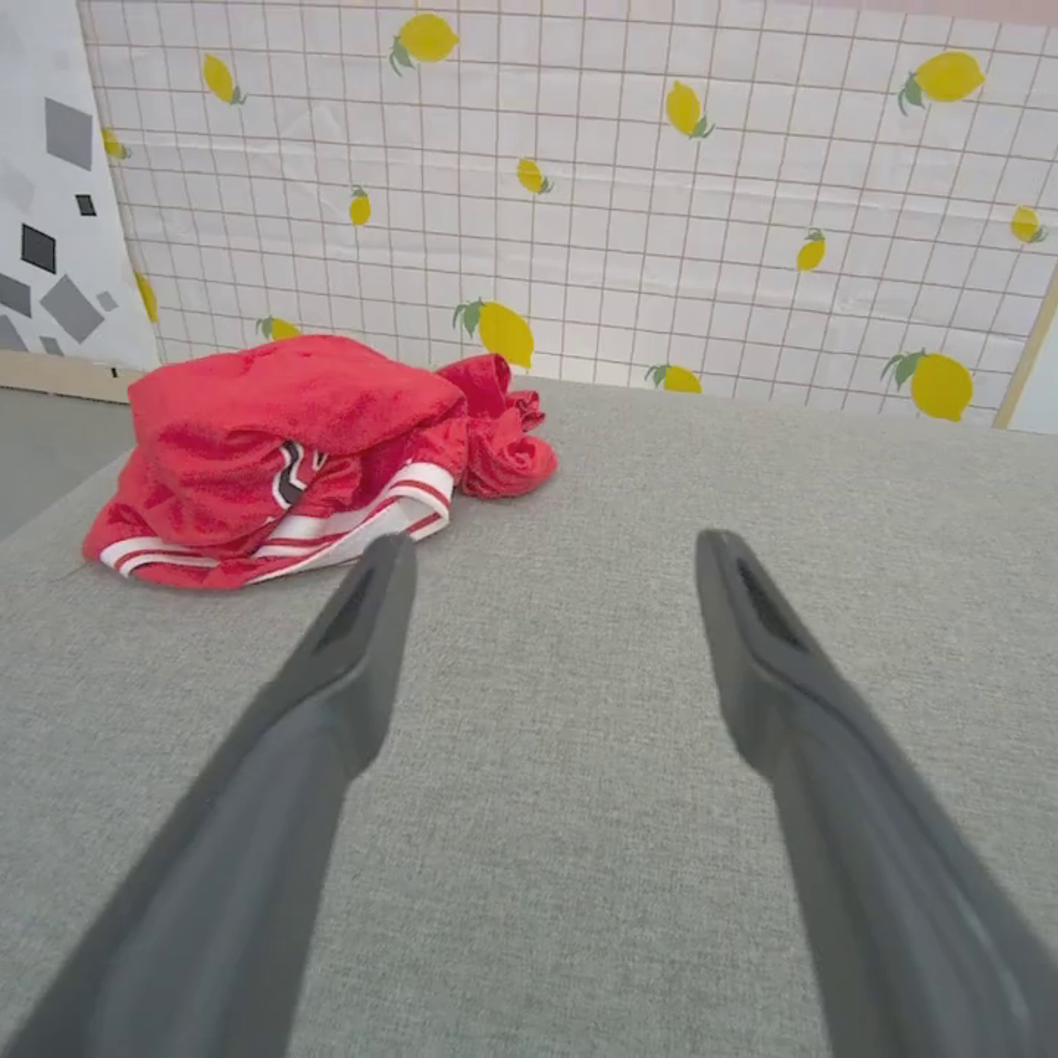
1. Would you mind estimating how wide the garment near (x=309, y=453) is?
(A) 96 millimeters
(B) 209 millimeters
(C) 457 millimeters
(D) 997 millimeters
(A)
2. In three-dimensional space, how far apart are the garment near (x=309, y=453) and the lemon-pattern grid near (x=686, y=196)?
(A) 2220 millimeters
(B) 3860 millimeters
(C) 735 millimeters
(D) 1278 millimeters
(C)
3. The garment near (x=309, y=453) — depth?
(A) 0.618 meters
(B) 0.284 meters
(B)
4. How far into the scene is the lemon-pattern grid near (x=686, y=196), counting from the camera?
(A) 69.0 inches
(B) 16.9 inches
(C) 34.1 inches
(C)
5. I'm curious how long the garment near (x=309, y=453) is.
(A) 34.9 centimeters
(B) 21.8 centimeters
(B)
